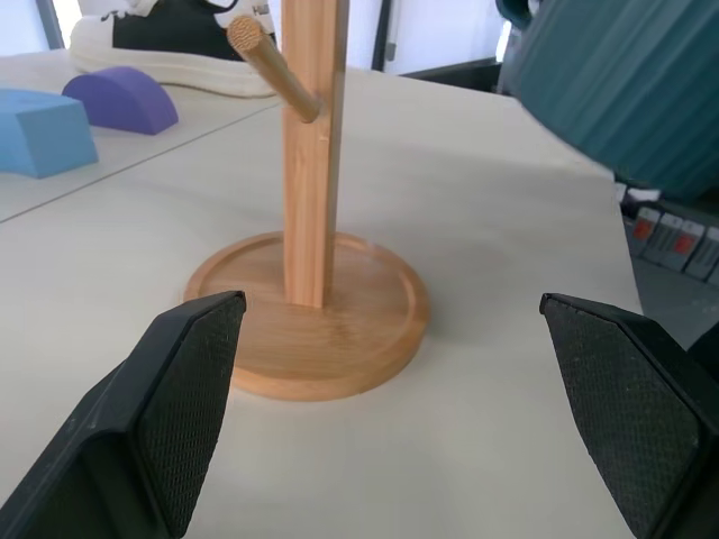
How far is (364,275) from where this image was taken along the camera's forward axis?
24.7 centimetres

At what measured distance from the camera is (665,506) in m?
0.06

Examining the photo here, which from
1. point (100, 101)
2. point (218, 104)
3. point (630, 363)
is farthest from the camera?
point (218, 104)

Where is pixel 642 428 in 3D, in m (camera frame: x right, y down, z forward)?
(0.043, 0.024, 0.067)

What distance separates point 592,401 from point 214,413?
0.07 m

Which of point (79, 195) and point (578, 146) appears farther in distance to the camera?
point (79, 195)

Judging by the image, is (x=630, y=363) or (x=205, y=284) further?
(x=205, y=284)

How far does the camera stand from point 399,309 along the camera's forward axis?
225 millimetres

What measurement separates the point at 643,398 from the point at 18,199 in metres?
0.36

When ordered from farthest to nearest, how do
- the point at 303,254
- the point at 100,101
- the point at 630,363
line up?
the point at 100,101 > the point at 303,254 > the point at 630,363

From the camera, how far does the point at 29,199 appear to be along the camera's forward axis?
299 mm

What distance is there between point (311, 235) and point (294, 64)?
0.07 metres

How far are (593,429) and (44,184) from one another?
0.37 meters

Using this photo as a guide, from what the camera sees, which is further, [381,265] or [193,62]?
[193,62]

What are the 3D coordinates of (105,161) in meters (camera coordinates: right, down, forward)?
(-0.208, -0.090, 0.360)

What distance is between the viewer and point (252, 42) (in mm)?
108

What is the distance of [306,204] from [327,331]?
60mm

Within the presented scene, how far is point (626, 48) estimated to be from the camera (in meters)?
0.10

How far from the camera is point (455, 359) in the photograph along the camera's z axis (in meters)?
0.22

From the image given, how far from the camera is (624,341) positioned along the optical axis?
7.3 centimetres

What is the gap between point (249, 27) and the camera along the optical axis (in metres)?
0.11

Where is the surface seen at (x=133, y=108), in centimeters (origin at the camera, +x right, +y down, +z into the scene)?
(-20.7, -14.9, 40.2)

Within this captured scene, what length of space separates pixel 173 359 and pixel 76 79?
17.30 inches
